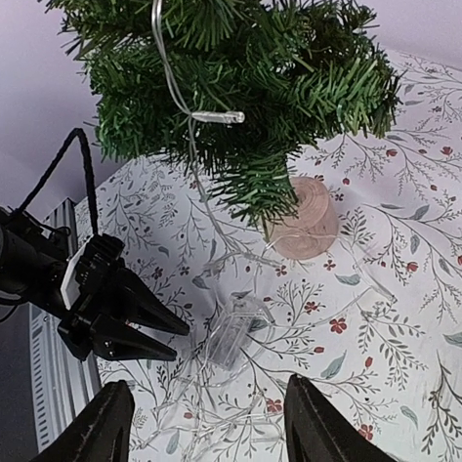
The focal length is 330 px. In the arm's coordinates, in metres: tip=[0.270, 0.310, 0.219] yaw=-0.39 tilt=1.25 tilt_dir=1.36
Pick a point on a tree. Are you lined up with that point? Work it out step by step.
Tree: at (296, 63)
Where the gripper would land if it went straight down: (325, 439)
Gap right in the picture ≈ 0.071 m (as if seen from straight overhead; perspective puts the point's pixel left of the landing spot)
Gap up in the picture ≈ 0.160 m
Picture right, in the arm's axes = (cos(yaw), sin(yaw)) = (cos(-0.39), sin(-0.39)) = (0.925, -0.380)
Picture up, in the arm's axes = (-sin(yaw), cos(yaw)) = (0.380, 0.925)
Move = gap right · picture right + gap up · picture up = 0.071 · (0.925, -0.380) + 0.160 · (0.380, 0.925) = (0.126, 0.121) m
Target = tip + move = (0.270, 0.310) + (0.126, 0.121) = (0.396, 0.431) m
Length of the move = √(0.126² + 0.121²) = 0.175 m
Lined up (within 0.02 m)? 0.175 ≥ 0.02, so no
